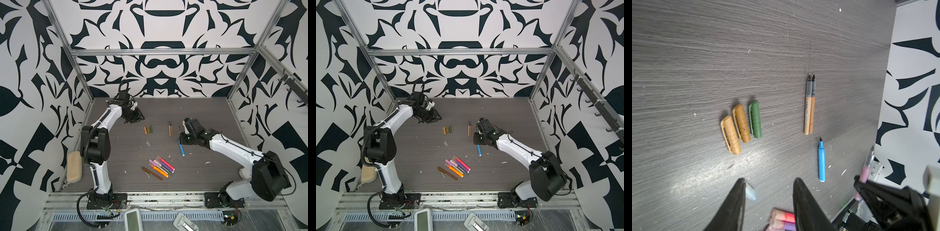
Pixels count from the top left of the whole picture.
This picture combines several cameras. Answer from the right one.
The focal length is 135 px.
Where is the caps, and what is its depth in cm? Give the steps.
Location: (741, 123)
Endpoints: (736, 105), (745, 142)
Size in pixels = √((745 − 736)² + (142 − 105)²) = 38 px
Physical size ≈ 5.7 cm
Distance = focal length × physical size ÷ size in pixels = 135 × 5.7 ÷ 38 = 20.2 cm
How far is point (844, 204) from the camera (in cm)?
52.3
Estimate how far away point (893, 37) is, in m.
0.58
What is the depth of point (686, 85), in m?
0.16
